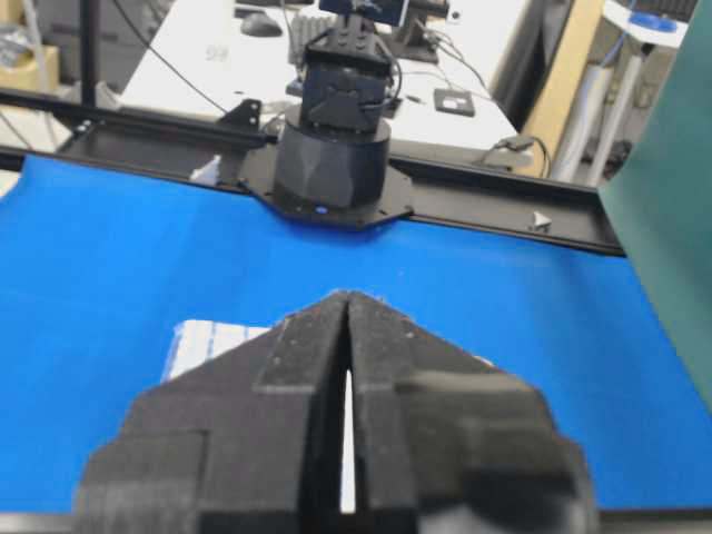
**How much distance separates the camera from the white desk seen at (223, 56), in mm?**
1247 millimeters

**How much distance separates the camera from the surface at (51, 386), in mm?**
509 millimeters

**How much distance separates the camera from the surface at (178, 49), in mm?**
1240 millimeters

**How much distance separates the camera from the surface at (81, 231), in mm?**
684 millimeters

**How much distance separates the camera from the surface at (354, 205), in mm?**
790 millimeters

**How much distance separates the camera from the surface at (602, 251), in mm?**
836 millimeters

